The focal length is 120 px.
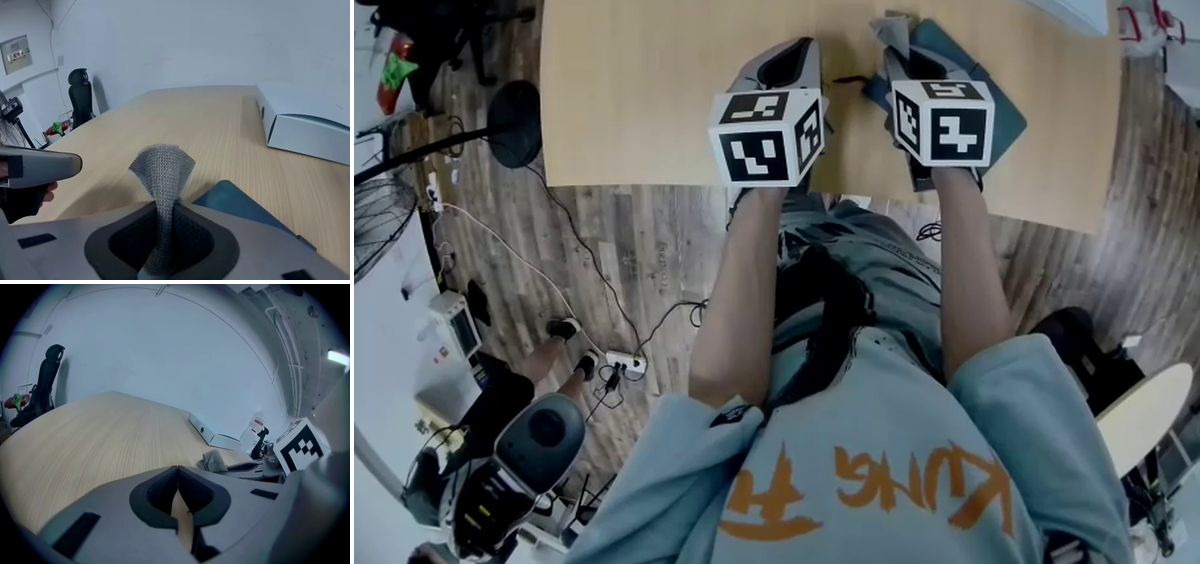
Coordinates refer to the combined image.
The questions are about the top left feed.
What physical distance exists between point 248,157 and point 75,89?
149.5 cm

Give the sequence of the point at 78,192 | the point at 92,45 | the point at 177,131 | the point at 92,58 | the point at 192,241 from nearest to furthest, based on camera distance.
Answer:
the point at 192,241
the point at 78,192
the point at 177,131
the point at 92,45
the point at 92,58

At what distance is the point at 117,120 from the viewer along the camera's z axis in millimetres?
426

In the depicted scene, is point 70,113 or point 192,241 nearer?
point 192,241

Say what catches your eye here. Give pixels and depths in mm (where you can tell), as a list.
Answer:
- grey knitted cloth (161, 171): 99 mm
- notebook (247, 204): 98 mm
- box (317, 135)

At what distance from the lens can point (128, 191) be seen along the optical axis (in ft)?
0.510

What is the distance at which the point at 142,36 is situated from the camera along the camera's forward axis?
0.752m

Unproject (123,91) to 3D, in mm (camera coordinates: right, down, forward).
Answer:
(-523, -511, 1132)

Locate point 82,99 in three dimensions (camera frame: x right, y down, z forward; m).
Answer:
(-1.038, -0.477, 1.116)

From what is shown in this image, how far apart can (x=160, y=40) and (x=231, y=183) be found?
98.9cm

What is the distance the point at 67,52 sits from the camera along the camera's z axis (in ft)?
3.956

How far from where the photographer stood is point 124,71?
3.286ft

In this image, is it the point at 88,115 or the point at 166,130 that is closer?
the point at 166,130

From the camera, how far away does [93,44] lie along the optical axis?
37.73 inches

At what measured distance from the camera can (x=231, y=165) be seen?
0.562 feet

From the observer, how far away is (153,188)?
0.313ft

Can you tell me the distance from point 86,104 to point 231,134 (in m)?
1.566

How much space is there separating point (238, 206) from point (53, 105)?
262.9cm
